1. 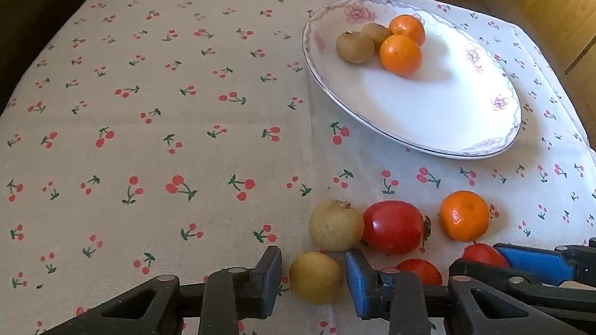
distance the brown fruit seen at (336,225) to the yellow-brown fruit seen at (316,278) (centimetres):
3
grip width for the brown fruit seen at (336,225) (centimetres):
3
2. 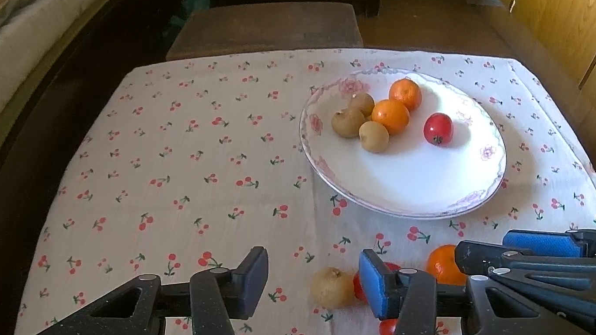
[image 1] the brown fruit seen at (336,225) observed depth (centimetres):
16
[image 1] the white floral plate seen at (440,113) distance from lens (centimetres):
25
